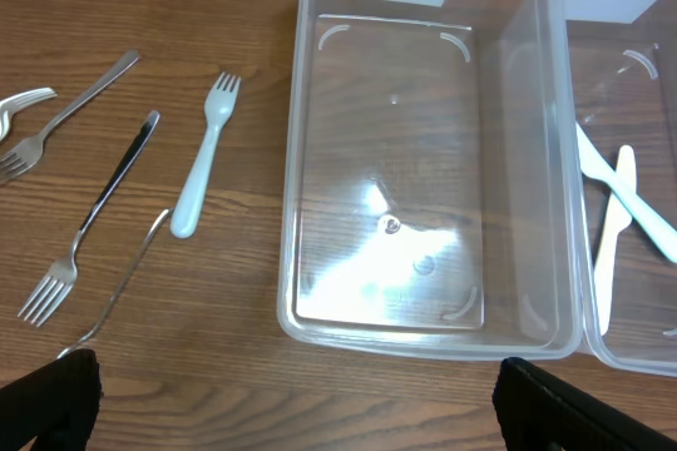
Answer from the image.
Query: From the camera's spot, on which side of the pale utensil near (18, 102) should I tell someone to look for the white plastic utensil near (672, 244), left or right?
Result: Right.
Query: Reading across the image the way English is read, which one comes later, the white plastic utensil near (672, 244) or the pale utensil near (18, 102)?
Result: The white plastic utensil.
